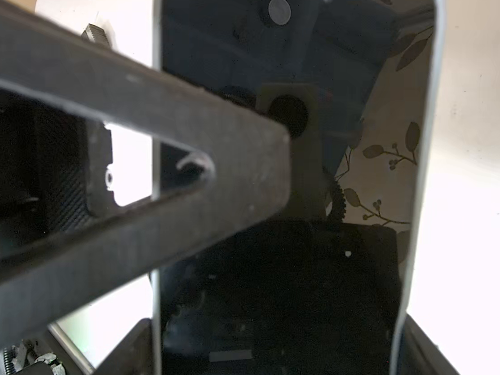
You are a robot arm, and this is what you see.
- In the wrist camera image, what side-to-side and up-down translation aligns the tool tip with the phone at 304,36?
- 0.4 inches right, 3.1 inches up
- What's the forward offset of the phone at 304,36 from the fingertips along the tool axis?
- about 0.9 inches
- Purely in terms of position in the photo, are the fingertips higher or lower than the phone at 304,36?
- lower
